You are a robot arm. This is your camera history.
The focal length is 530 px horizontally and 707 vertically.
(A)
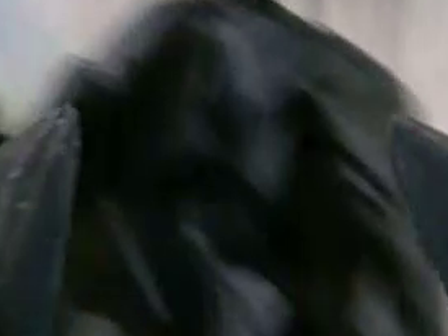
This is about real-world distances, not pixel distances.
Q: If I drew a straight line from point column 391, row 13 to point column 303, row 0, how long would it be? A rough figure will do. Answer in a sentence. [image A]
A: The segment joining point column 391, row 13 and point column 303, row 0 has a length of 0.08 m.
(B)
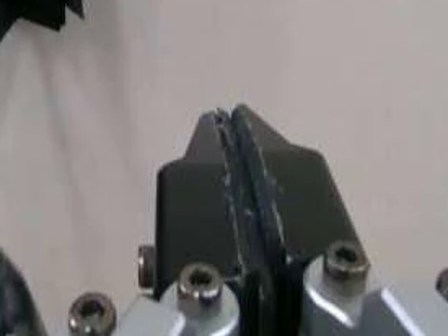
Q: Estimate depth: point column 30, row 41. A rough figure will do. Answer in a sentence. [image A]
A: The z-distance from the camera to point column 30, row 41 is 0.72 m.
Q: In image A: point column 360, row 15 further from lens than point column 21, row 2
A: No.
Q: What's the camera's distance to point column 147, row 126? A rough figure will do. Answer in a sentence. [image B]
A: In camera coordinates, point column 147, row 126 has a depth of 0.49 m.
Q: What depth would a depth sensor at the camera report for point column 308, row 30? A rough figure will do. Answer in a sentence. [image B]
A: Relative to the camera, point column 308, row 30 sits at a depth of 0.45 m.
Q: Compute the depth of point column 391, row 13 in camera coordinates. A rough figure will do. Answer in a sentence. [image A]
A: Point column 391, row 13 has a depth from the camera of 0.48 m.
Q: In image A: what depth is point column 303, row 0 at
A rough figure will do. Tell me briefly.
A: The depth of point column 303, row 0 is 0.51 m.
